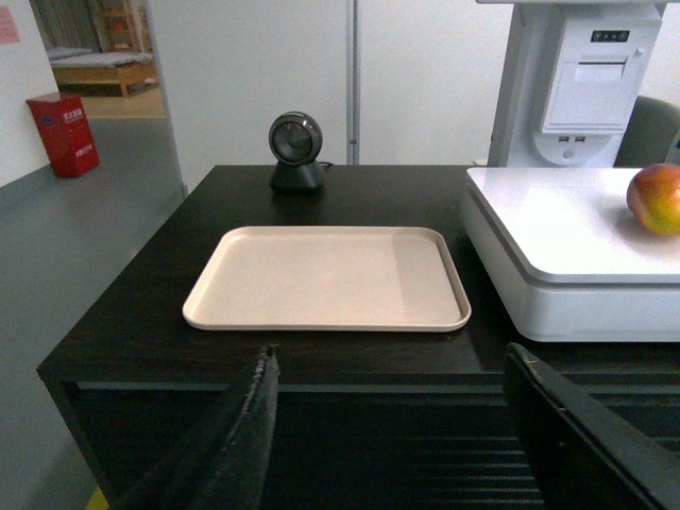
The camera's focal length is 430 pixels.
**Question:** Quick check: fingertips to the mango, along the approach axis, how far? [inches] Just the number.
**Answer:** 12

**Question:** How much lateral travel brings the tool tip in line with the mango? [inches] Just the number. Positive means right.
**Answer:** +11

